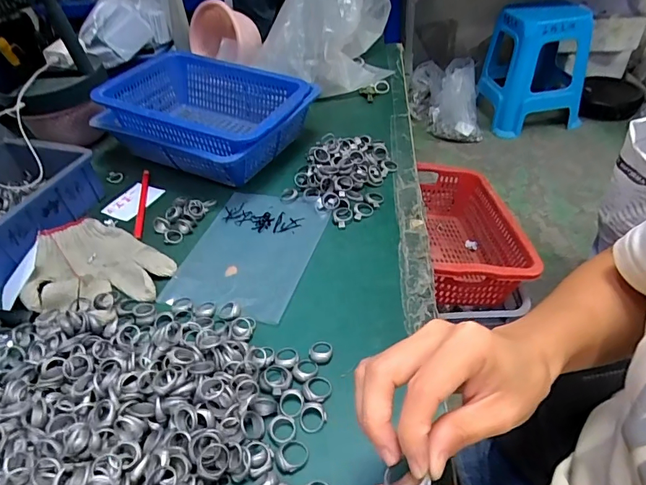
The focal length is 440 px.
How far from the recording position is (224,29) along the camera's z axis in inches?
38.68

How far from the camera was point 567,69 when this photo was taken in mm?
2182

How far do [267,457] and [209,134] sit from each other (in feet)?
1.274

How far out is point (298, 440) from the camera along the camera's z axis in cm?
34.5

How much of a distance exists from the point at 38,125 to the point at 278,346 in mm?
601

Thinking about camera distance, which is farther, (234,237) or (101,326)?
(234,237)

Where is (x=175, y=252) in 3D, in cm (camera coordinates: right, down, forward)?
(-17.9, 1.2, 53.1)

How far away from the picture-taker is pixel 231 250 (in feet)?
1.702

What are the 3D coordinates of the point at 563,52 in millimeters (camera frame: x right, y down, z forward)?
(1186, -939, 2157)

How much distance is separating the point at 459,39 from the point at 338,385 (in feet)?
8.420

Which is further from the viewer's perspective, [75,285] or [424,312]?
[75,285]

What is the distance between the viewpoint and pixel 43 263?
1.761 feet

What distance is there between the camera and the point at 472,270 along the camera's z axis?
889 millimetres

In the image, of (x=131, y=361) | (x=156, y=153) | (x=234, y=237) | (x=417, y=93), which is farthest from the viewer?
(x=417, y=93)

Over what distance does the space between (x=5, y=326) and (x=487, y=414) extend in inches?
19.39

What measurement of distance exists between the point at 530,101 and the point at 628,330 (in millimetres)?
1906

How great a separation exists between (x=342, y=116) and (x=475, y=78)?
5.214 feet

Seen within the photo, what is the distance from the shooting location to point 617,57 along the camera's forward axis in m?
2.279

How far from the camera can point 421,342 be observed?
232 mm

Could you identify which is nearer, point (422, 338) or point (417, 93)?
point (422, 338)

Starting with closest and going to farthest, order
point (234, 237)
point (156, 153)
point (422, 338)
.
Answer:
1. point (422, 338)
2. point (234, 237)
3. point (156, 153)

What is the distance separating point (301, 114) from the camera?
63.6cm

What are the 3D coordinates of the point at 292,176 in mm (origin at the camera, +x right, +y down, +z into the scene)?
(-43, -92, 611)
